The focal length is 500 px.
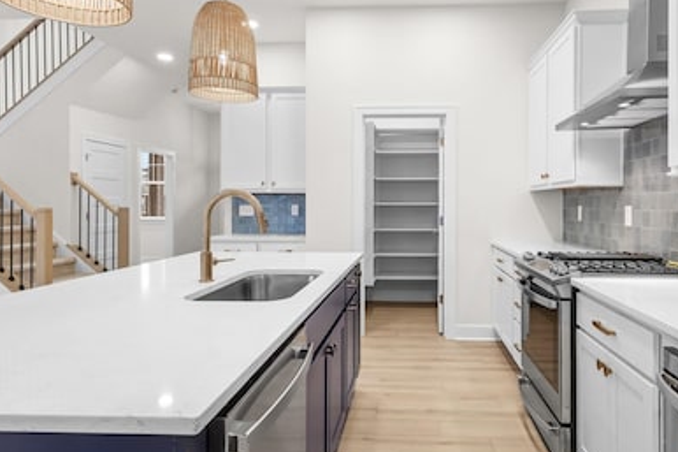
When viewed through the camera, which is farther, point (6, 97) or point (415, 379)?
point (6, 97)

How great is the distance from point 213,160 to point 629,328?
8.94 m

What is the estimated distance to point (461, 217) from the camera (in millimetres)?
4433

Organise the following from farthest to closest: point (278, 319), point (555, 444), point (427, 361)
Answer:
point (427, 361)
point (555, 444)
point (278, 319)

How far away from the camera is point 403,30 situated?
14.5 feet

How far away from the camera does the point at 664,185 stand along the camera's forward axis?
97.6 inches

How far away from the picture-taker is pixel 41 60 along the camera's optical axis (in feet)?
22.1

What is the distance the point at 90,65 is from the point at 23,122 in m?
1.14

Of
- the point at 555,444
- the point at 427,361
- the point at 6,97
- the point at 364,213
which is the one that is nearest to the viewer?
the point at 555,444

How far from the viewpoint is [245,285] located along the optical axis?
8.02ft

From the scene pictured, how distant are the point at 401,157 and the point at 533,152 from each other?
2382 millimetres

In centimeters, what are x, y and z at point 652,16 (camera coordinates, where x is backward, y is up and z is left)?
(-208, 95, -142)

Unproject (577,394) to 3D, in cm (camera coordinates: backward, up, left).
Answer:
(-214, -74, -106)

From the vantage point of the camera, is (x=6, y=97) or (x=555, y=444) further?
(x=6, y=97)

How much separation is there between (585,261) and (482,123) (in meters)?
2.13

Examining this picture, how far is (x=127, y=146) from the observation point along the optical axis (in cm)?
790

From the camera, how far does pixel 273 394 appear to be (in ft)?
3.69

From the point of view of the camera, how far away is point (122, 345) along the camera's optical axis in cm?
120

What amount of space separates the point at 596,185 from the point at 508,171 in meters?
1.32

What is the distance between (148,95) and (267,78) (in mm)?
2973

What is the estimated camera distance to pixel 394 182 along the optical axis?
247 inches

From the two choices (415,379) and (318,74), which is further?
(318,74)

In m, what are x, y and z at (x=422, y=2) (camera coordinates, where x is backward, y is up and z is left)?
(-4.29, 1.99, -0.76)
